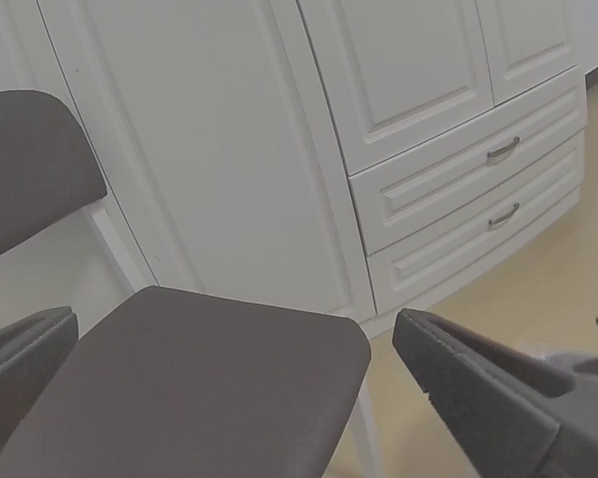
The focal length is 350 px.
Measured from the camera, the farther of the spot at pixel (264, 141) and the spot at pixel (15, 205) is the spot at pixel (264, 141).
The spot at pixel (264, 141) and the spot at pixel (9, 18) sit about 47 cm from each other.
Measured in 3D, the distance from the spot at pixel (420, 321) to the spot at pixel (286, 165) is 53 cm.
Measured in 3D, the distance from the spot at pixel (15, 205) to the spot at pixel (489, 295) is 101 cm.
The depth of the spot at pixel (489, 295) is 89 cm.
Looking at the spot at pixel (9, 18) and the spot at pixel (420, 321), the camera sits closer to the spot at pixel (420, 321).
